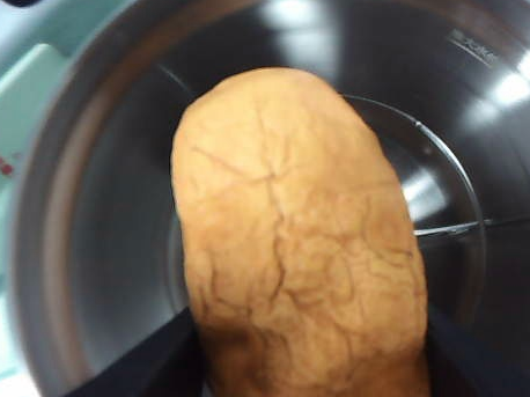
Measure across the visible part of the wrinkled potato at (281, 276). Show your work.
True size ~ 4.6 cm
Edge pixels: (187, 289), (421, 257)
Size in pixels = sqrt((421 - 187)**2 + (289 - 257)**2) = 236 px
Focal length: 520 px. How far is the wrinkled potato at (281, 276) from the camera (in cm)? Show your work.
Depth = focal length * true size / size in pixels = 520 * 4.6 / 236 = 10.1 cm
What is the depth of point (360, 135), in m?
0.107
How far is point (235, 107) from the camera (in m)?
0.104
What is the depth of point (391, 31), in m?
0.156
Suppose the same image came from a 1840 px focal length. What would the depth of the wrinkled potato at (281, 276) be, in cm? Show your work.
Depth = focal length * true size / size in pixels = 1840 * 4.6 / 236 = 35.9 cm
